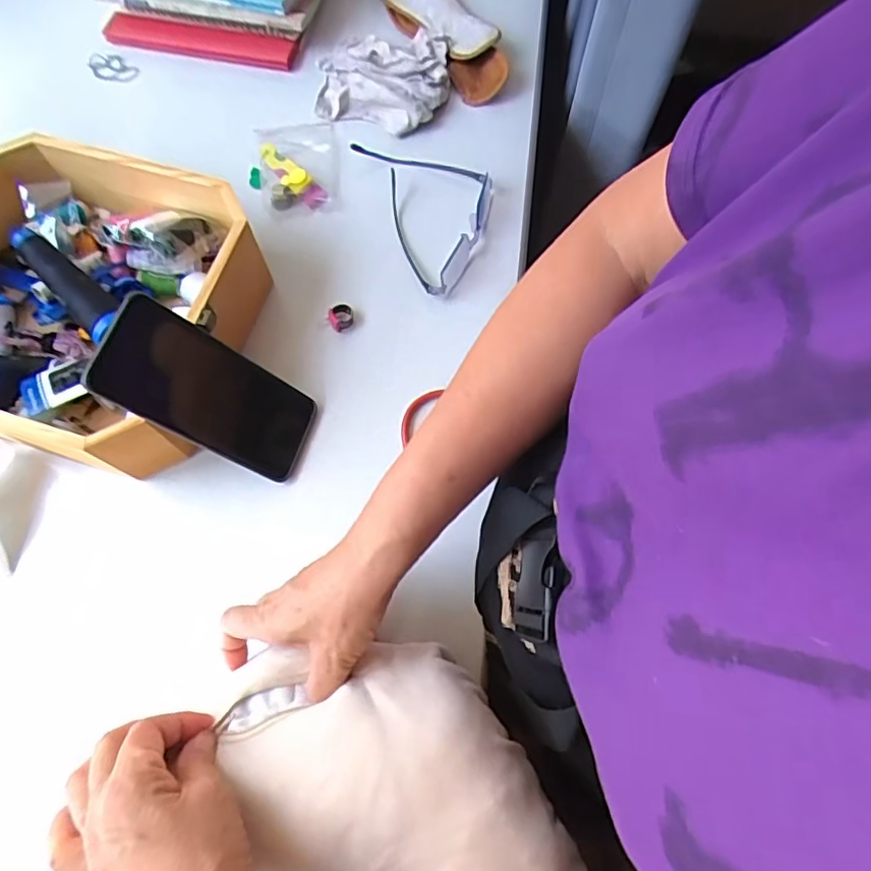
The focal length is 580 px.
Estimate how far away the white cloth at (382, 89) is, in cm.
59.5
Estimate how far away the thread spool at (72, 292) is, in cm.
47.4
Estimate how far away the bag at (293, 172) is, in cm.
57.5
